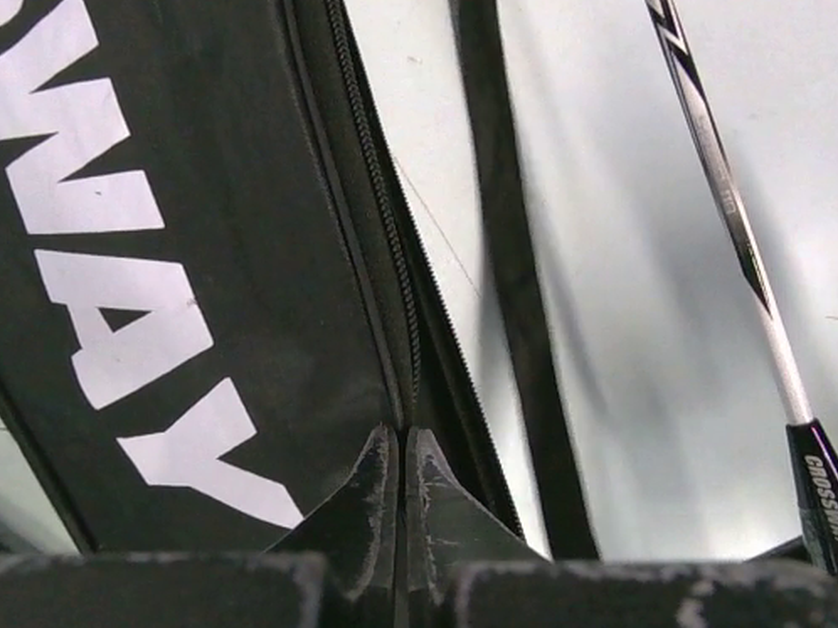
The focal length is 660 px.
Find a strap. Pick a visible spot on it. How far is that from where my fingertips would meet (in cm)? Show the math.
Where the fingertips would meet: pixel (404, 448), depth ≈ 14.9 cm
Strap: pixel (517, 265), depth ≈ 25.9 cm
Ahead = object depth − fingertip depth = 25.9 − 14.9 = 11.0 cm
Right of the fingertips ≈ 4.3 cm
Down from the fingertips ≈ -5.9 cm
Straight-line distance = √(ahead² + right² + down²) = √(11.0² + 4.3² + (-5.9)²) = 13.2 cm
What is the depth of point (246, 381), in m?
0.216
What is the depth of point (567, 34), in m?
0.261
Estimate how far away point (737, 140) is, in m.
0.281
